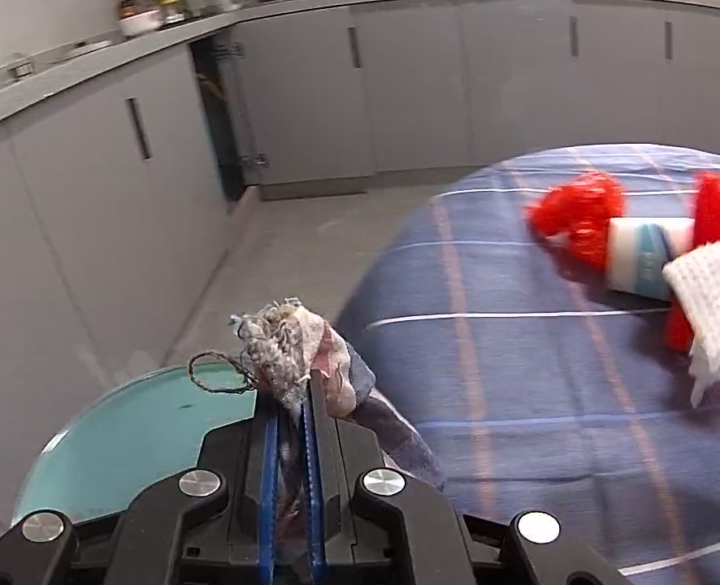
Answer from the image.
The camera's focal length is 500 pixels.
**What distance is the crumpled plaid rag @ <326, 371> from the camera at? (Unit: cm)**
12.3 cm.

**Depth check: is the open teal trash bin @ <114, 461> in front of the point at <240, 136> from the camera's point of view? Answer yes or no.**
Yes.

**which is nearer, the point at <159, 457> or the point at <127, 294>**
The point at <159, 457>.

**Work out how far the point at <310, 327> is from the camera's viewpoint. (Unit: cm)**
12.3 cm.

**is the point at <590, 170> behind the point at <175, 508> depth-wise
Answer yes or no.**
Yes.

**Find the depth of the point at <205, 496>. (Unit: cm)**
7.5 cm.

